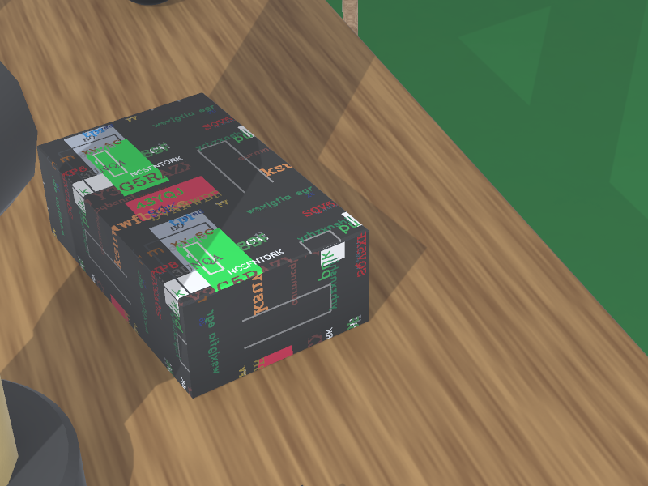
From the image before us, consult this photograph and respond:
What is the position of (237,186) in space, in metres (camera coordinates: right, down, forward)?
(-0.043, -0.028, 0.631)

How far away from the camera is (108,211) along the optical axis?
0.62 m

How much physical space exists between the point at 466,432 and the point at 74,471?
0.17m

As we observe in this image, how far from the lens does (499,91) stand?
219.5cm

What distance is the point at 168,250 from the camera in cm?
58.8

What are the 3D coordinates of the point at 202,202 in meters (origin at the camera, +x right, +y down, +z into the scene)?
(-0.059, -0.020, 0.620)

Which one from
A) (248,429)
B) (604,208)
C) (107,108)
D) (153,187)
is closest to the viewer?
(248,429)

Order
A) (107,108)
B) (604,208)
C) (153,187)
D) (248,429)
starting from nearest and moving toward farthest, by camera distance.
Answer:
1. (248,429)
2. (153,187)
3. (107,108)
4. (604,208)

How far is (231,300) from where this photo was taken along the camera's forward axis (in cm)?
57.2

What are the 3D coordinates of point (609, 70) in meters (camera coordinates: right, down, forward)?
(0.503, -0.304, 2.250)

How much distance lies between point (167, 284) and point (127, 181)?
90 millimetres

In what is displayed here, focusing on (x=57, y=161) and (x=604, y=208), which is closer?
(x=57, y=161)

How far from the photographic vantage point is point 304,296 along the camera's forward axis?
0.60m

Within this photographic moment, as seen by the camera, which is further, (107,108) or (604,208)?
(604,208)

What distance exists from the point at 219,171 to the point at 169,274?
8.7 centimetres

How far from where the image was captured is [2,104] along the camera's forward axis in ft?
1.44

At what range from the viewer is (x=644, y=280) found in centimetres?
176.0

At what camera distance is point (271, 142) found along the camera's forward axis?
77.3 centimetres

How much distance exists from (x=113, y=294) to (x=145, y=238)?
55 millimetres

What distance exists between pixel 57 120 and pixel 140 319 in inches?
9.04

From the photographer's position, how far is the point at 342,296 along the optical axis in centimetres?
61.2

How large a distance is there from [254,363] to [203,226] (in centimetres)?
6.9
